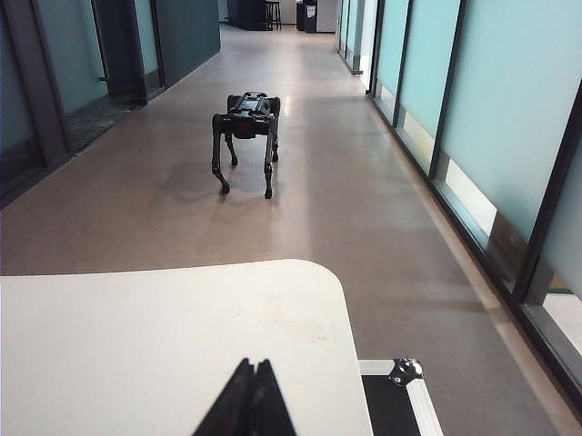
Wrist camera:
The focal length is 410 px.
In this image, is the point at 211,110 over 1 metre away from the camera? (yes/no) Yes
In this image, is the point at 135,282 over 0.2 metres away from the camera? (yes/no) Yes
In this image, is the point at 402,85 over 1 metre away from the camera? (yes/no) Yes
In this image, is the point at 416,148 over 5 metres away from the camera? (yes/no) No
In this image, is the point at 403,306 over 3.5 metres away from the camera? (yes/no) No
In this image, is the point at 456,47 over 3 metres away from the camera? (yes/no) No
